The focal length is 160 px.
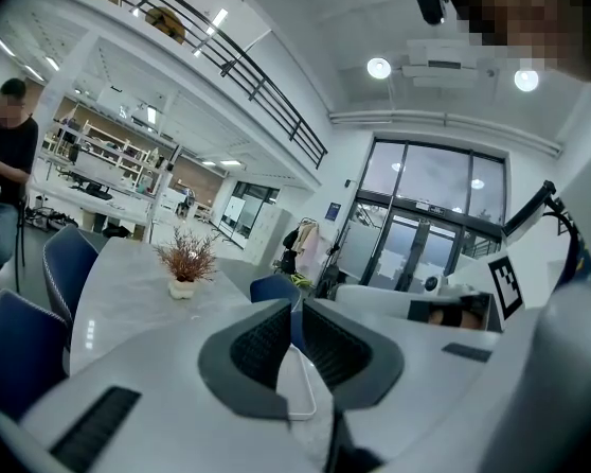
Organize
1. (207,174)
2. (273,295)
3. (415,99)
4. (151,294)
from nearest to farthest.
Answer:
(151,294) < (273,295) < (415,99) < (207,174)

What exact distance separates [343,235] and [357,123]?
3195mm

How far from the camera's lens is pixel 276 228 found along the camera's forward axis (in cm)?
435.6

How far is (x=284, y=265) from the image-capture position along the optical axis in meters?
3.710

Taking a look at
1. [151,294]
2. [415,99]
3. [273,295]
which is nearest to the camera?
[151,294]

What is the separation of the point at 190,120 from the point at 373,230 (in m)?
5.027

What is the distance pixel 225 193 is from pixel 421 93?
7.165 metres

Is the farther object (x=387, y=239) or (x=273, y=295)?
(x=387, y=239)

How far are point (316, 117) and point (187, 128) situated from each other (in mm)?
3474

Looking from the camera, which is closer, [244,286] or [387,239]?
[244,286]

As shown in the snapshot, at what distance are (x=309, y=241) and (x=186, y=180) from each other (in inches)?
214.11

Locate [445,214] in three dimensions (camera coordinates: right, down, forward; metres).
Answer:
(3.178, -0.403, 2.652)

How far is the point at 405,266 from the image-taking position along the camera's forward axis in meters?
3.015

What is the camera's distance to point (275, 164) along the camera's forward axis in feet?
12.575

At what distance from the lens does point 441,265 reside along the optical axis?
2.594 meters

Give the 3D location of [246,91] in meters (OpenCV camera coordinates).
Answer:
(-0.899, -2.593, 2.180)

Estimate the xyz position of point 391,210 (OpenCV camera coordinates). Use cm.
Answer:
(223.6, -58.0, 338.3)

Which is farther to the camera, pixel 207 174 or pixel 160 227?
pixel 207 174

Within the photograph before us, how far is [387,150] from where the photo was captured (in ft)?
12.032

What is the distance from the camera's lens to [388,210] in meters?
3.390

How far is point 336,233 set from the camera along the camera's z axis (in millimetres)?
3526

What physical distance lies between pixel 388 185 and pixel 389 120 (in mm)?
1707

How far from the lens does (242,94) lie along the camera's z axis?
1.940 m
